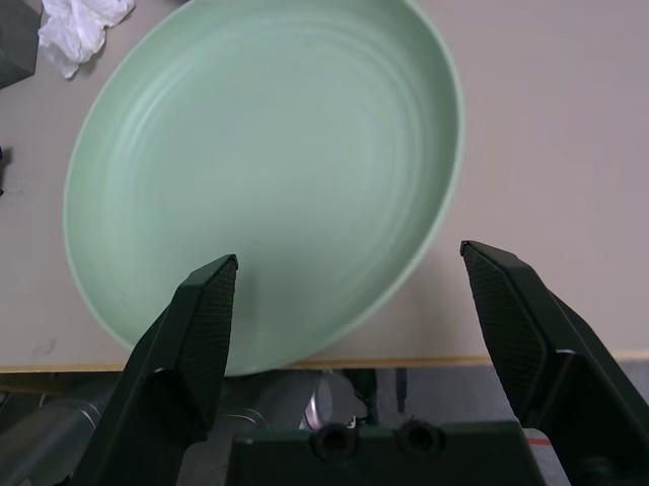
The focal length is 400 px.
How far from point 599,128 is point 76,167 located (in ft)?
0.832

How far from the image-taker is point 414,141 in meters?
0.174

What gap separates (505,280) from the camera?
9.5 cm

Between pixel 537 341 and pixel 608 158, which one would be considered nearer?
pixel 537 341

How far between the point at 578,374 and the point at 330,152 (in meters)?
0.140

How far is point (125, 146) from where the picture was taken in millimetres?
232

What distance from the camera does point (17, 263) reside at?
242 mm

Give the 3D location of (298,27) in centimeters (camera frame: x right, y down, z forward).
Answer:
(-1.1, -11.8, 21.8)

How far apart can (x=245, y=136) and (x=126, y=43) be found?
135 mm

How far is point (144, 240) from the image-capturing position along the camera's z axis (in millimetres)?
213

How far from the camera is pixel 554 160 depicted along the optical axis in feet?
0.505

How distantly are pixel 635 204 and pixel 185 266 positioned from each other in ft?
0.621

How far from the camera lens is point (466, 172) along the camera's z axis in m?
0.164

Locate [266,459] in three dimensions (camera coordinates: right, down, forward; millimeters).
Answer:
(-8, 33, 59)

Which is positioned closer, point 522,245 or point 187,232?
point 522,245

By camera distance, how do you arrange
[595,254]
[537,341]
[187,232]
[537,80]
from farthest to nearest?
[187,232]
[537,80]
[595,254]
[537,341]

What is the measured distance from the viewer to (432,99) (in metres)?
0.169

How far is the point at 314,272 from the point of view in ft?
0.561

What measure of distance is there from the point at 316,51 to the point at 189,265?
13.0 centimetres

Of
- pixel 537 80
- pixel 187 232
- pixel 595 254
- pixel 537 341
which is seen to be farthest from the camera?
pixel 187 232

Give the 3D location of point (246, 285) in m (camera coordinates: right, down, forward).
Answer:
(-0.033, 0.020, 0.180)

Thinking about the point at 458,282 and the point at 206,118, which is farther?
the point at 206,118

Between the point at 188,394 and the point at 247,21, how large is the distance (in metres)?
0.221
